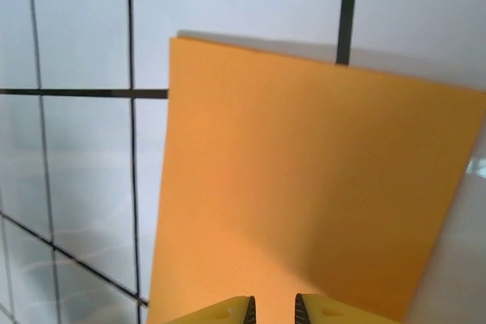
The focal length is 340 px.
Suppose the tile at (87, 128) gets bumped leftward in the photo. Does that move it toward the centre?
Options: yes | no
=> no
With pixel columns counted from the left edge, is the centre column minus the tile at (87, 128)'s column positive or negative?
Options: negative | positive
=> positive
